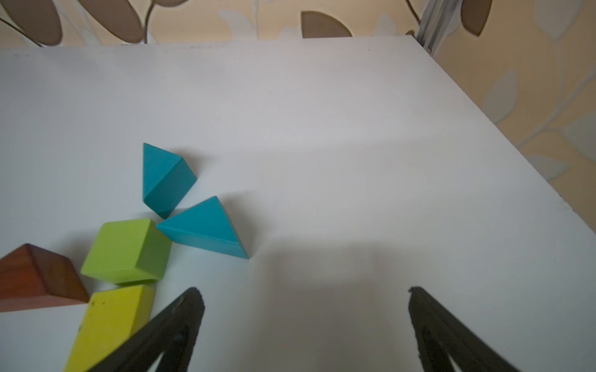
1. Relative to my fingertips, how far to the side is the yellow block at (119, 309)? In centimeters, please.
I'd say 11.3 centimetres left.
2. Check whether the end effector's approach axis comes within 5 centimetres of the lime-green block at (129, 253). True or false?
false
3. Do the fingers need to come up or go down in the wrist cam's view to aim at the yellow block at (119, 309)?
Go down to aim at the yellow block at (119, 309).
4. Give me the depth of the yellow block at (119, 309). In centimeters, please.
The depth is 12.8 centimetres.
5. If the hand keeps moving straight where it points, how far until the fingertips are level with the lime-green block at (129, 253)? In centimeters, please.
Looks like 3.4 centimetres.
